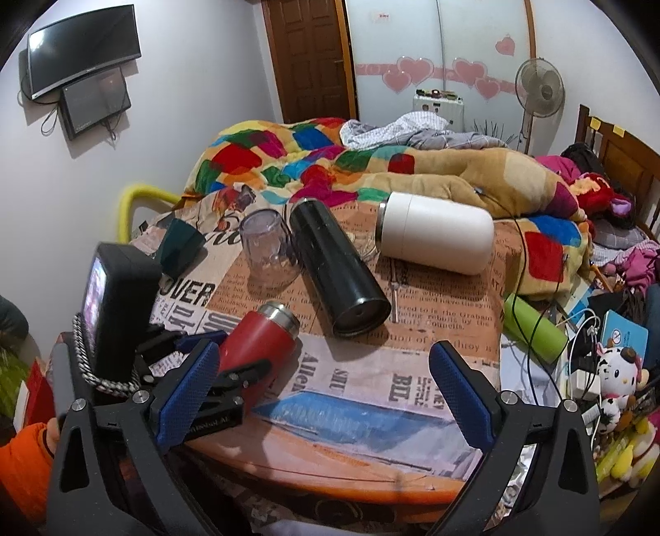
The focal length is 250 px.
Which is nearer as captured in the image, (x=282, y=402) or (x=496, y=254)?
(x=282, y=402)

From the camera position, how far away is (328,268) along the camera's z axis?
25.7 cm

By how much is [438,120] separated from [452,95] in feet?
2.845

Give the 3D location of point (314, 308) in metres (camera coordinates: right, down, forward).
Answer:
(-0.009, 0.042, 0.299)

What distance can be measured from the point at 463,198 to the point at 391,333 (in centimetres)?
44.4

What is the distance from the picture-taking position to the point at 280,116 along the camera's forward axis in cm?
254.4

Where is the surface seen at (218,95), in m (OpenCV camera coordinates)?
(-0.855, -1.474, 1.608)

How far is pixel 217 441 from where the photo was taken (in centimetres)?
20.1

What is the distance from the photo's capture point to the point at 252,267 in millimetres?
316

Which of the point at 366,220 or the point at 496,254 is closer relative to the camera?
the point at 496,254

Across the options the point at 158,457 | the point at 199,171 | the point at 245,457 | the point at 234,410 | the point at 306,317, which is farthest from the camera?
the point at 199,171

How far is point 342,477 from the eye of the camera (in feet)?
0.551

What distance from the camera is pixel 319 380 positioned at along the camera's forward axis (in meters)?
0.238

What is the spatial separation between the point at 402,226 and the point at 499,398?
228mm

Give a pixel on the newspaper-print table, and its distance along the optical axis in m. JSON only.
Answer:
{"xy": [413, 326], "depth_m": 0.260}

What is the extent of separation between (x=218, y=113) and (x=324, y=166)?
1601 mm

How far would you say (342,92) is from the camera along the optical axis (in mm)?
2156

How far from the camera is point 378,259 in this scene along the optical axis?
1.100ft
